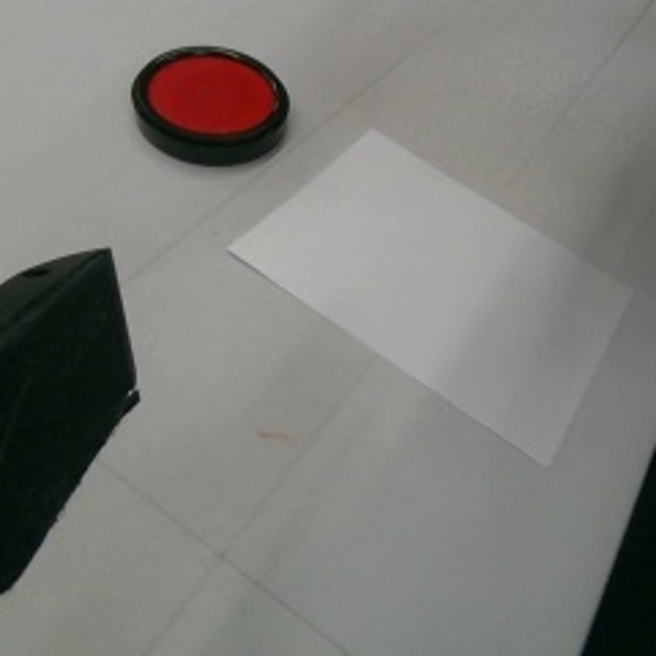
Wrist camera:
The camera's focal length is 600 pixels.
The estimate for the length of the paper is 14.7 cm.
The z-distance from the camera to the paper is 25.2 cm.
